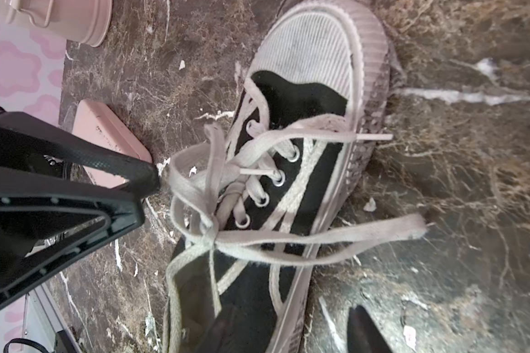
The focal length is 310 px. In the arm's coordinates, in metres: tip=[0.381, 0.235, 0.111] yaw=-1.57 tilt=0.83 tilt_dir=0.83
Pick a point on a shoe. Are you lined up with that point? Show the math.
Shoe: at (254, 209)
Going straight down, the gripper lands at: (400, 253)
Gap right in the image: about -0.063 m
Gap up in the image: about 0.023 m
Image right, in the arm's axes = (cos(yaw), sin(yaw)) = (cos(-1.57), sin(-1.57)) = (0.001, -1.000)
Image up, in the arm's axes = (-sin(yaw), cos(yaw)) = (1.000, 0.001)
Move = gap right * image right + gap up * image up = -0.063 * (0.001, -1.000) + 0.023 * (1.000, 0.001) = (0.023, 0.063) m
New position = tip + move = (0.381, 0.235) + (0.023, 0.063) = (0.404, 0.298) m
Distance to move = sqrt(0.023^2 + 0.063^2) = 0.067 m
Lined up (within 0.02 m)? 0.067 >= 0.02, so no
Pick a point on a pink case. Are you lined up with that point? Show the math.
Pink case: at (99, 128)
Going straight down, the gripper lands at: (400, 253)
Gap right in the image: about -0.337 m
Gap up in the image: about 0.089 m
Image right, in the arm's axes = (cos(yaw), sin(yaw)) = (cos(-1.57), sin(-1.57)) = (0.001, -1.000)
Image up, in the arm's axes = (-sin(yaw), cos(yaw)) = (1.000, 0.001)
Move = gap right * image right + gap up * image up = -0.337 * (0.001, -1.000) + 0.089 * (1.000, 0.001) = (0.089, 0.337) m
New position = tip + move = (0.381, 0.235) + (0.089, 0.337) = (0.470, 0.572) m
Distance to move = sqrt(0.089^2 + 0.337^2) = 0.349 m
Lined up (within 0.02 m)? 0.349 >= 0.02, so no
